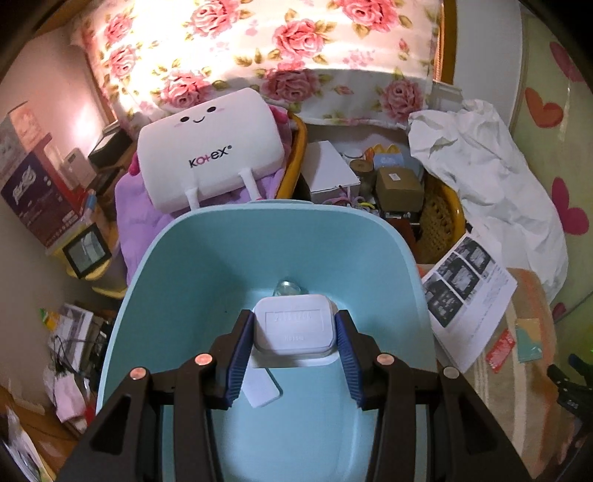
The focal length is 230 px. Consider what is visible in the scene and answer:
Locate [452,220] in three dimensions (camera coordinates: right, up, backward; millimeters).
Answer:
(424, 93, -489)

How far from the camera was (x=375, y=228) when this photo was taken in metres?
0.201

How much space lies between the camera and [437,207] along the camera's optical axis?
582 millimetres

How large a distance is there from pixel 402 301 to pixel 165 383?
174 mm

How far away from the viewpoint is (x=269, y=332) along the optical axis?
11.4cm

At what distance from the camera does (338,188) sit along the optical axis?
600mm

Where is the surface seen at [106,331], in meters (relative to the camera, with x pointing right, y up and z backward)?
(-0.596, -0.243, -0.521)

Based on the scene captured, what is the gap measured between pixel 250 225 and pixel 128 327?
0.161 metres

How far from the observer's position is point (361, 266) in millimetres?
244

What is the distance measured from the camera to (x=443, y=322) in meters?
0.242

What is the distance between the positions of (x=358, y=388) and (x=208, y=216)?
0.215m

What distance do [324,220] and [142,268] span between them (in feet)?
0.605

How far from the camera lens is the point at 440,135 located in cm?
49.5

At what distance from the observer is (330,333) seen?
0.365 feet

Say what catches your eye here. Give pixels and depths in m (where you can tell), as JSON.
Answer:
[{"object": "glossy pale-blue tub", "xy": [178, 267], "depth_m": 0.230}, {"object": "smooth white rounded box", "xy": [295, 330], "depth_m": 0.114}, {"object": "small glass jar", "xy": [286, 287]}, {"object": "flat white slab", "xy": [261, 393], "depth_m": 0.235}]

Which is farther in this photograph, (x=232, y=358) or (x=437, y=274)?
(x=437, y=274)

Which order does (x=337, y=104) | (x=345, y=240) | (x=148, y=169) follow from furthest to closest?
(x=337, y=104)
(x=148, y=169)
(x=345, y=240)

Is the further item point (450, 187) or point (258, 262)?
point (450, 187)
